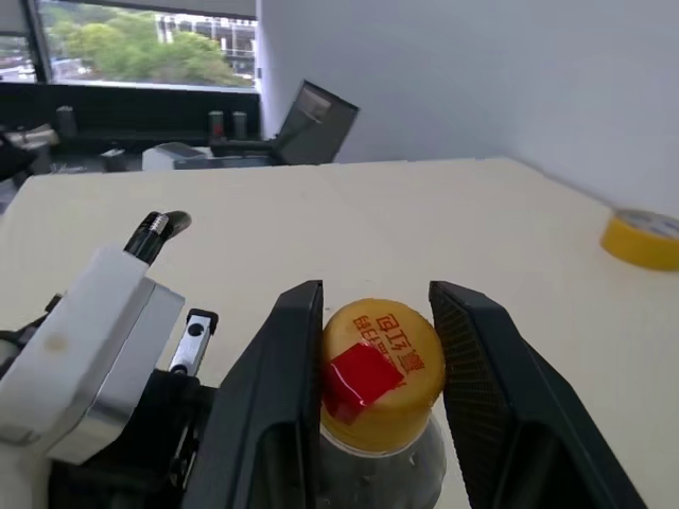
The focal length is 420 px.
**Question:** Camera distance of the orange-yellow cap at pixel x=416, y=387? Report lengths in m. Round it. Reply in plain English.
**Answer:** In camera coordinates, the orange-yellow cap at pixel x=416, y=387 has a depth of 0.08 m.

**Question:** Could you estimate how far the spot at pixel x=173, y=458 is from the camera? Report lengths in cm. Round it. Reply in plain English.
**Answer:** Looking through the camera, the spot at pixel x=173, y=458 is about 12 cm away.

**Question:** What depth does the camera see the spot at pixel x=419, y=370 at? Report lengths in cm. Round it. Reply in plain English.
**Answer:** From the viewpoint of this photo, the spot at pixel x=419, y=370 is 8 cm away.

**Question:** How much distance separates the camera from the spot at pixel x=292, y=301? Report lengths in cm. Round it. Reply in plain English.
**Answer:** The z-distance from the camera to the spot at pixel x=292, y=301 is 8 cm.

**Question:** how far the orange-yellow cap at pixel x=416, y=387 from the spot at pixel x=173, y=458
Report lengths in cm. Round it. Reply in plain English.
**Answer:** Taking depth into account, the orange-yellow cap at pixel x=416, y=387 and the spot at pixel x=173, y=458 are 8 cm apart.

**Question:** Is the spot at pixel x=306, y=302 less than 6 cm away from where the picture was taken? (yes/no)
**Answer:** No.

